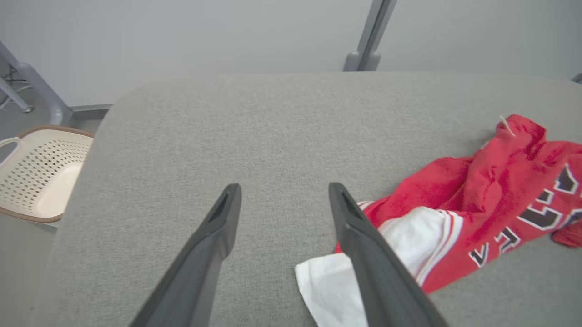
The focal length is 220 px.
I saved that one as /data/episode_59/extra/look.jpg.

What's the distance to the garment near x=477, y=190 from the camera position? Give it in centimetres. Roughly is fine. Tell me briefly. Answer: Approximately 21 cm.
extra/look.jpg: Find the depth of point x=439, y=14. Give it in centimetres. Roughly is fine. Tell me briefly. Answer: Approximately 61 cm.
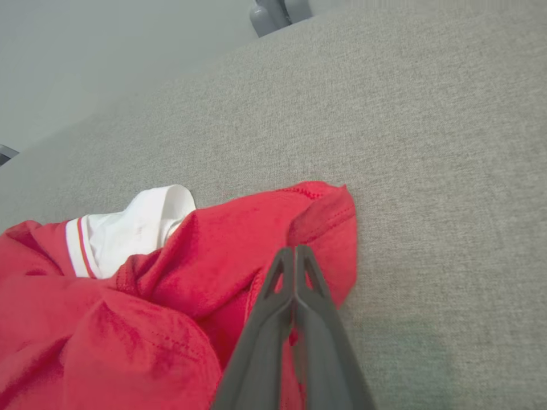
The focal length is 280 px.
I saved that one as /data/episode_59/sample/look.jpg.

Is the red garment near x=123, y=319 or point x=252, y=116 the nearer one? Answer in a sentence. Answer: The red garment near x=123, y=319 is in front.
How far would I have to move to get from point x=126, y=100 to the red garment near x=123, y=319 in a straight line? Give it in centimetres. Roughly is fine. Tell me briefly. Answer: Just about 31 cm.
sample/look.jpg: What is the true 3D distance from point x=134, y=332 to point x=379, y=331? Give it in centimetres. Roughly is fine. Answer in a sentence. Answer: It's about 11 cm.
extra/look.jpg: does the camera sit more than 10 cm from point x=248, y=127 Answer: Yes.
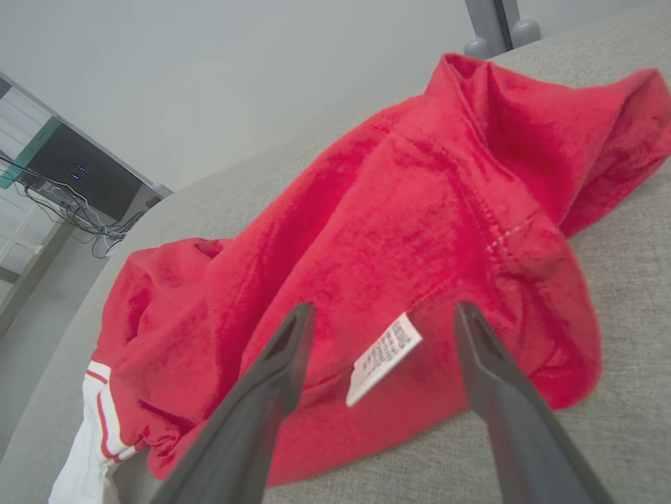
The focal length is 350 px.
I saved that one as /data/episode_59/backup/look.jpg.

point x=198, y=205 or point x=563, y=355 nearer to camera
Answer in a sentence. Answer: It looks like point x=563, y=355 is nearer.
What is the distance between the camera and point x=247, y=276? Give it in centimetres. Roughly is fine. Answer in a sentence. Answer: That's 14 cm.
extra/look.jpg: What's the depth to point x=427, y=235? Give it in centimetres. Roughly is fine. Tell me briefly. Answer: 17 cm.
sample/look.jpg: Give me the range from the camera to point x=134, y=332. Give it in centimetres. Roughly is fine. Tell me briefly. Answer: Approximately 12 cm.
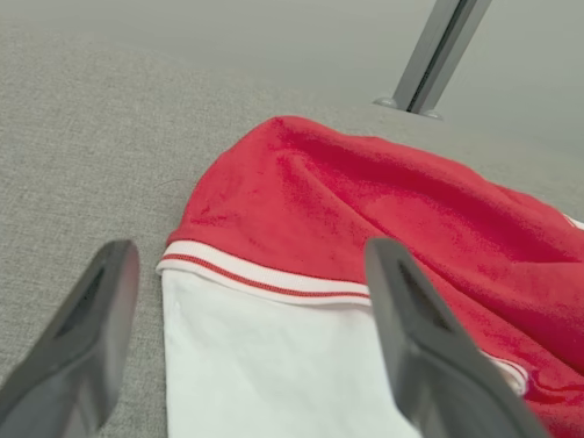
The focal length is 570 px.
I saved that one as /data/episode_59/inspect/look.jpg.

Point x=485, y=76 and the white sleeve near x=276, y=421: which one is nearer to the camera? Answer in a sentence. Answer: The white sleeve near x=276, y=421 is nearer.
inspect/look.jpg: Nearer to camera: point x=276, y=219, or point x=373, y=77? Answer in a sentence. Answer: The closer one is point x=276, y=219.
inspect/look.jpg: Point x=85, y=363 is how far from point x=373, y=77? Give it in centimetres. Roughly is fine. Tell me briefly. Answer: Roughly 77 cm in a straight line.
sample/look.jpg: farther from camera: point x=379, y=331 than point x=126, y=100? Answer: No.
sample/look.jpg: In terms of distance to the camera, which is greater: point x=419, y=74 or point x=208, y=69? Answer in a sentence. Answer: Point x=208, y=69 is the farther one.
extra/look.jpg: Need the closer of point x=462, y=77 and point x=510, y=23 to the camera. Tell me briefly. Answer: Closer: point x=462, y=77
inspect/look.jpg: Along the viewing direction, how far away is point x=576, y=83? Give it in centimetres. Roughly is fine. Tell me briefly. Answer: Close to 81 cm.
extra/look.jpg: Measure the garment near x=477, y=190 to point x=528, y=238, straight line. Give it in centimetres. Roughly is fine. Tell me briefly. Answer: Approximately 9 cm.
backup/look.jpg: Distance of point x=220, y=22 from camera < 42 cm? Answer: No.
